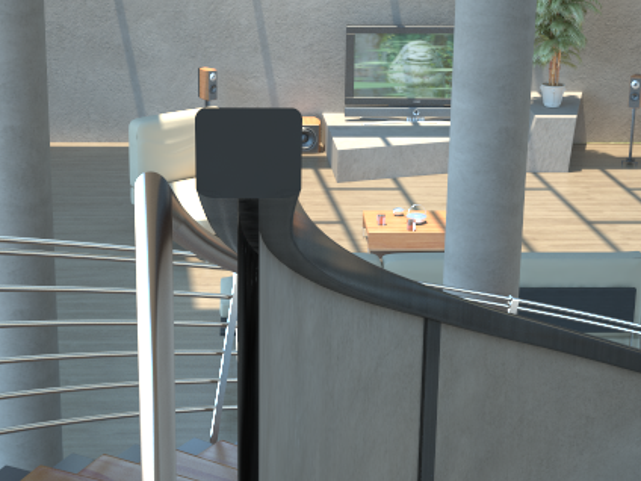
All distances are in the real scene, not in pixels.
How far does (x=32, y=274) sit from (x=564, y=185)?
27.0 ft

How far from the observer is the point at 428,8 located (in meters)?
14.7

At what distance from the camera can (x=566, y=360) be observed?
4.68m

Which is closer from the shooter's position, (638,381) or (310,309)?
(310,309)

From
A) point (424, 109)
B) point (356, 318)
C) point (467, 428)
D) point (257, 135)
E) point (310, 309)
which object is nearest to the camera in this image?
point (257, 135)

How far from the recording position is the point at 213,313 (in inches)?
407

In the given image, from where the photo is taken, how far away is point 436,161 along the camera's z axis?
14.0 metres

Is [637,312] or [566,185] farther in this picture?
[566,185]

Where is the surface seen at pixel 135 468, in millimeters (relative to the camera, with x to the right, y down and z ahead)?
(-609, 745, 4444)

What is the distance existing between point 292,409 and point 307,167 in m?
11.8

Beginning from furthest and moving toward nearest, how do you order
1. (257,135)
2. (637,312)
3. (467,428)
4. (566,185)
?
(566,185), (637,312), (467,428), (257,135)

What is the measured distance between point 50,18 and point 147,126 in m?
3.33

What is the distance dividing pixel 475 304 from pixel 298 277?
156cm

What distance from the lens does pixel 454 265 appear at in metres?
6.65

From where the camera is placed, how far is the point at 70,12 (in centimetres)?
1450

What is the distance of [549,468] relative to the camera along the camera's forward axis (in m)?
4.75

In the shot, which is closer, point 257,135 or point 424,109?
point 257,135

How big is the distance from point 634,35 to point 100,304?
7.39 metres

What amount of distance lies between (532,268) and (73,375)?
10.5ft

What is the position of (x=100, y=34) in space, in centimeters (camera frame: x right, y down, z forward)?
(-241, -227, 1459)

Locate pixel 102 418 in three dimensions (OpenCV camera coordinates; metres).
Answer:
(-0.76, 0.61, 4.67)

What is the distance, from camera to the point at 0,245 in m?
6.41

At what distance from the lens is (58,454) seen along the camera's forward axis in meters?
6.93
